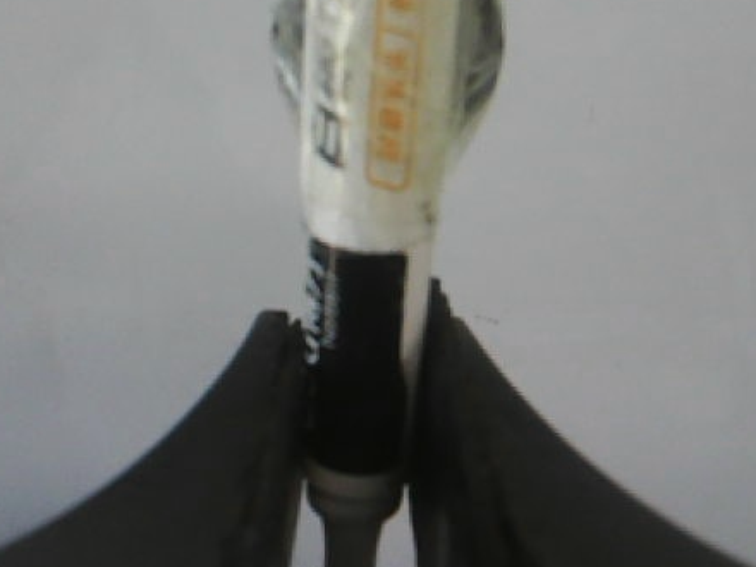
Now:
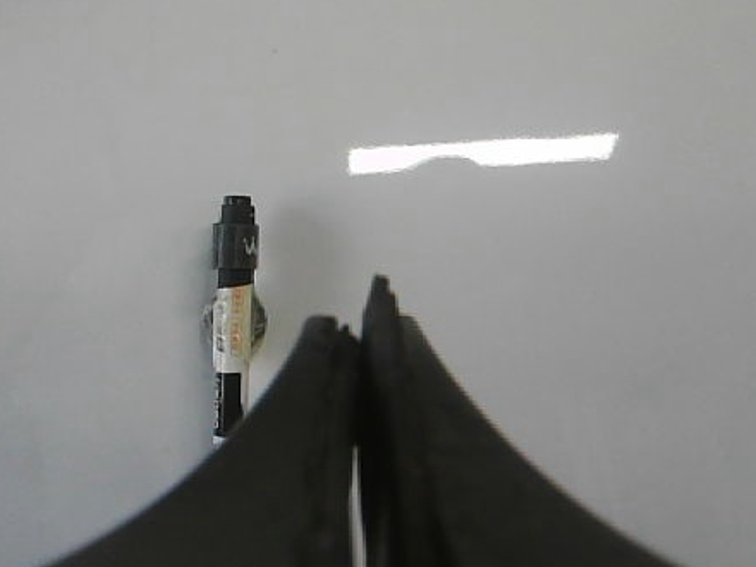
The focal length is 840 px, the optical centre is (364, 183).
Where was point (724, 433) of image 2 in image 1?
out of view
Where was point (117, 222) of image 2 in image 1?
out of view
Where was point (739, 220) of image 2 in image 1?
out of view
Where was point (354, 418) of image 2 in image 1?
on the gripper
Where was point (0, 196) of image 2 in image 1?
out of view
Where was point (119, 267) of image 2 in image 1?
[150, 71]
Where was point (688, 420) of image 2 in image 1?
out of view
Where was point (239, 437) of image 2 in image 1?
on the gripper
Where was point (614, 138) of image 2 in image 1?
out of view
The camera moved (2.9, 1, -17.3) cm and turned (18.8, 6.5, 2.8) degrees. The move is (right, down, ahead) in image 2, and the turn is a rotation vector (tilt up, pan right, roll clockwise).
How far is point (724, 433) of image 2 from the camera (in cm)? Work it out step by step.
In image 1: out of view, so can't triangulate
Depth ≈ 41.9 cm
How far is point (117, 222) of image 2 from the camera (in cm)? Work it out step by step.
In image 1: out of view, so can't triangulate
Depth ≈ 40.4 cm
